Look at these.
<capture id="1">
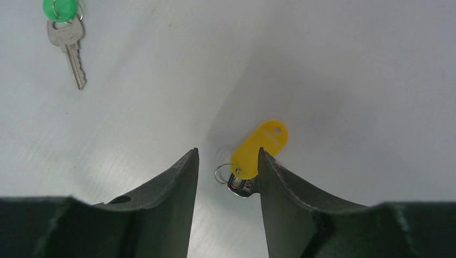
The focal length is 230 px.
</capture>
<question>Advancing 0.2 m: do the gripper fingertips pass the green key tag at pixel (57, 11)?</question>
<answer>yep</answer>
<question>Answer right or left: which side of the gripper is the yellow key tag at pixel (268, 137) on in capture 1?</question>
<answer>right</answer>
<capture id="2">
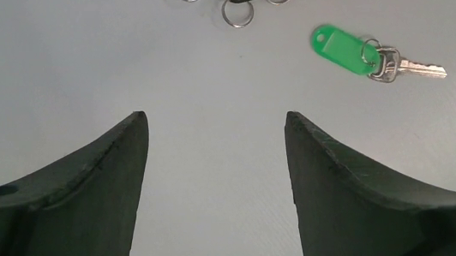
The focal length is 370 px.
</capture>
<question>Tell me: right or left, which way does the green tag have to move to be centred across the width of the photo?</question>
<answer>left</answer>
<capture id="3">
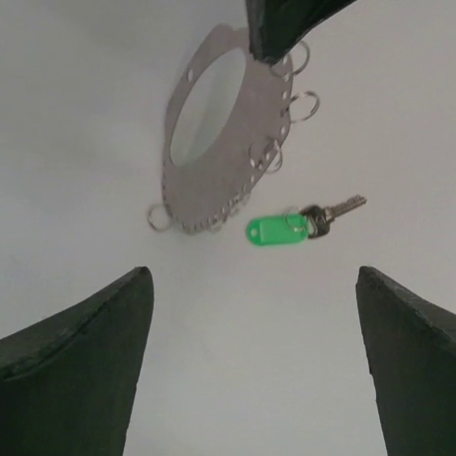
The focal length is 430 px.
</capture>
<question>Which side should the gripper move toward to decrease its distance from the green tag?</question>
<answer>right</answer>
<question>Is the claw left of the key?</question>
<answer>yep</answer>
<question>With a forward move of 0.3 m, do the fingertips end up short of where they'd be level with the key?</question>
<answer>nope</answer>
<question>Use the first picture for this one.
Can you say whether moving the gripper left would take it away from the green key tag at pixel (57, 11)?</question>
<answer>nope</answer>
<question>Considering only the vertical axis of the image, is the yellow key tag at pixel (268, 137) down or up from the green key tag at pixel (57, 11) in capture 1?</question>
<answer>down</answer>
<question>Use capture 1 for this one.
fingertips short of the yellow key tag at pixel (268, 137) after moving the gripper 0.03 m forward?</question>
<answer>nope</answer>
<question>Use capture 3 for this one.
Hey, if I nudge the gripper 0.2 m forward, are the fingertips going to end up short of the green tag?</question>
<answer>nope</answer>
